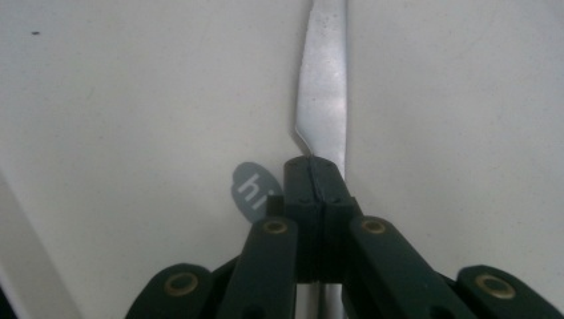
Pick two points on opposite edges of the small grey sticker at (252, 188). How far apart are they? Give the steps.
Actual size ≈ 1.8 cm
Opposite edges: (236, 205), (269, 172)
Size in the image = √((269 − 236)² + (205 − 172)²) = 47 px
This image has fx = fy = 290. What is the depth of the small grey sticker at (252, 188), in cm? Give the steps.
Depth = focal length × actual size ÷ size in the image = 290 × 1.8 ÷ 47 = 11.1 cm
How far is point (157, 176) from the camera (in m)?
0.113
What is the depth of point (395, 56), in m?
0.126
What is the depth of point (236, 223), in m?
0.113
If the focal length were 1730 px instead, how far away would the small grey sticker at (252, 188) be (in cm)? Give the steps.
Depth = focal length × actual size ÷ size in the image = 1730 × 1.8 ÷ 47 = 66.3 cm
